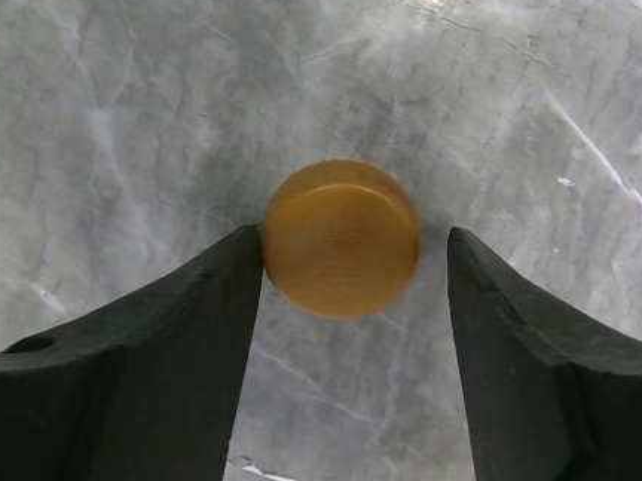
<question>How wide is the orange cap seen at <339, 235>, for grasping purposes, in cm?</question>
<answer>The orange cap seen at <339, 235> has a width of 3.8 centimetres.</answer>
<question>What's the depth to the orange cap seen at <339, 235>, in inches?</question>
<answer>The z-distance from the camera to the orange cap seen at <339, 235> is 5.6 inches.</answer>
